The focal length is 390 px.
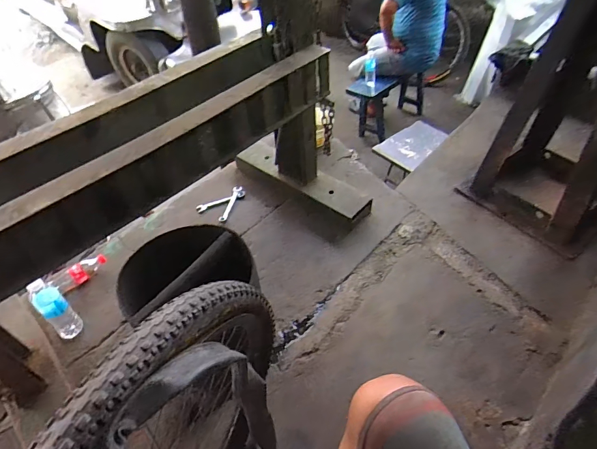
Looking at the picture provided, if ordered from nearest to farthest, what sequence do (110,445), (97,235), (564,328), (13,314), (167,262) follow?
1. (110,445)
2. (97,235)
3. (167,262)
4. (564,328)
5. (13,314)

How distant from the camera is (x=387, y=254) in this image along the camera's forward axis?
1.228 meters

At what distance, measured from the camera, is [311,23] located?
98.6 cm

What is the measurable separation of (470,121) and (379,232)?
827 millimetres

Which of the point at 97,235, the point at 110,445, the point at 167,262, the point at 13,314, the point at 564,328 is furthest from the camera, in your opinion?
the point at 13,314

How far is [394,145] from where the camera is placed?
80.60 inches

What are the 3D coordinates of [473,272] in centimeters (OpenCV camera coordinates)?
(51.5, 14.1, 113.8)

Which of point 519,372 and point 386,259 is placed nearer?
point 519,372

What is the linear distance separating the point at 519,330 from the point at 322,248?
591mm

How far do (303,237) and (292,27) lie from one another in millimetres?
629

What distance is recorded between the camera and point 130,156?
73.7 cm

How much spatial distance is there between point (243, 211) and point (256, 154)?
244 mm

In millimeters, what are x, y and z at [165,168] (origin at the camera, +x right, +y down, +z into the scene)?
(-280, -117, 813)

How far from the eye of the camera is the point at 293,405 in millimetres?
956

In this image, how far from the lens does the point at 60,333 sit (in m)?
1.069

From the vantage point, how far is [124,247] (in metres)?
1.304

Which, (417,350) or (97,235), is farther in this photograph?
(417,350)

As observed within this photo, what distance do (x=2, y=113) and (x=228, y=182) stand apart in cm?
144.9

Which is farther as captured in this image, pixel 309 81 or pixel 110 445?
pixel 309 81

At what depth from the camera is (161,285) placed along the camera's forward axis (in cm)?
84.0

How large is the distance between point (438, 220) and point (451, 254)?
0.467 ft

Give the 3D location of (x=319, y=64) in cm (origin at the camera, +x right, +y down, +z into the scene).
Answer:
(5.7, -42.7, 103.3)

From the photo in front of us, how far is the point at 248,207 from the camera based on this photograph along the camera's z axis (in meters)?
1.401
